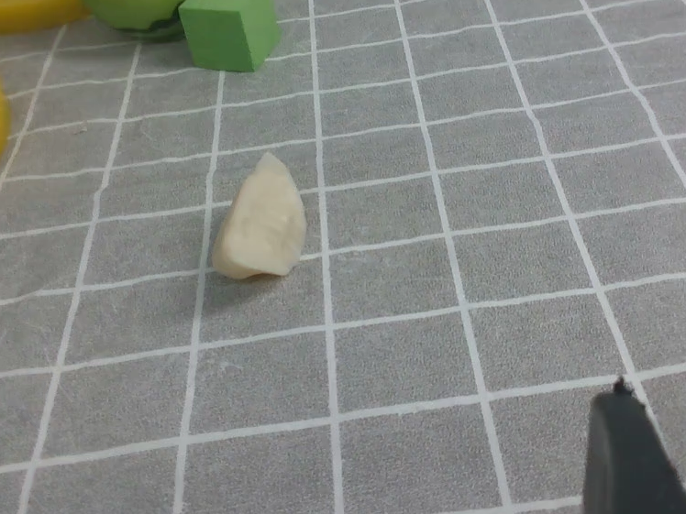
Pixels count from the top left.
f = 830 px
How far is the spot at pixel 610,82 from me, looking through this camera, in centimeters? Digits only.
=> 37.9
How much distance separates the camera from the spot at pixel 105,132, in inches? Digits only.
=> 16.1
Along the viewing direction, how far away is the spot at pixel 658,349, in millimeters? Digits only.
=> 269
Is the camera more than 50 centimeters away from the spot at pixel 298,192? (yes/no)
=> No
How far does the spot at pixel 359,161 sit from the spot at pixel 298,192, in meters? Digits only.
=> 0.031
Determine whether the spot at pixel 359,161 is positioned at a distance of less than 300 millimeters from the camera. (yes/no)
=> No
